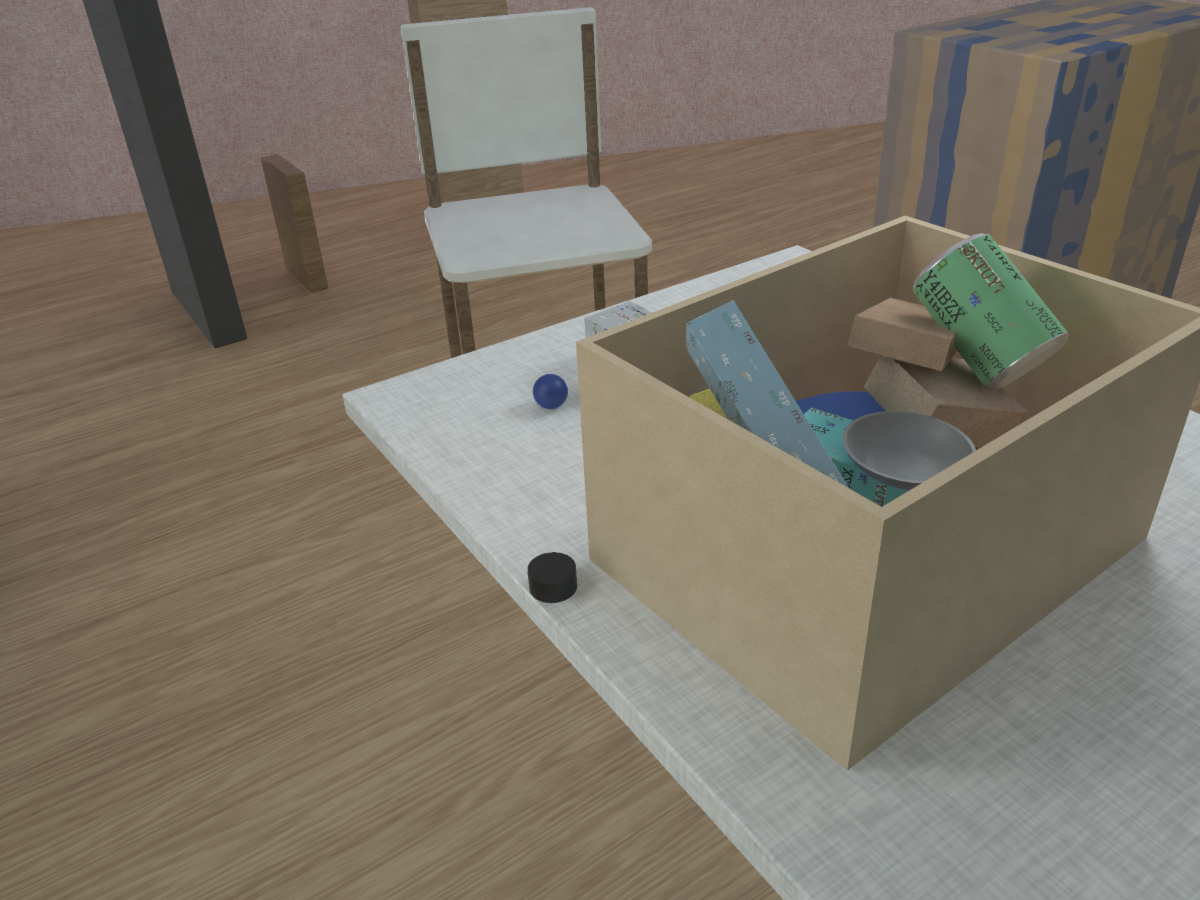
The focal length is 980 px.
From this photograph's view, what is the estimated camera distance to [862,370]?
1015mm

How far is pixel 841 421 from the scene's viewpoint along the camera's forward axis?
2.654ft

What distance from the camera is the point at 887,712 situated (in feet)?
2.25

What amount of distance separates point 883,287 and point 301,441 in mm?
1662

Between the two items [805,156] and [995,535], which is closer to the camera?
[995,535]

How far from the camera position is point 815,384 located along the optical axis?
3.197ft

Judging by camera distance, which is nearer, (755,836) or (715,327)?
(755,836)

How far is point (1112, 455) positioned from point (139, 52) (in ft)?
7.70

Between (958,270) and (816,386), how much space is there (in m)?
0.22

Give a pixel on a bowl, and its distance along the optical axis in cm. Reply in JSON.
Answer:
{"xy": [904, 447], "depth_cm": 75.9}

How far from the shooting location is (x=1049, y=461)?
67.5 centimetres

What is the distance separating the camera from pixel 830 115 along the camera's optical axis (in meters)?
4.22

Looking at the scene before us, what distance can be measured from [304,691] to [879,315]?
1227 millimetres

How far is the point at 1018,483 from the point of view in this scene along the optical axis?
2.160ft

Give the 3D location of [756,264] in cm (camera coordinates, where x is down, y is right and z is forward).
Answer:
(-26.9, 22.7, 142.8)

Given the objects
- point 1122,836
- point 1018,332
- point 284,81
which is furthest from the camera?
point 284,81

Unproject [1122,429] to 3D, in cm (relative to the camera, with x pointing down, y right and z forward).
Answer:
(-1.5, 39.0, 73.3)

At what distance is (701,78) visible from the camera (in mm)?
3994
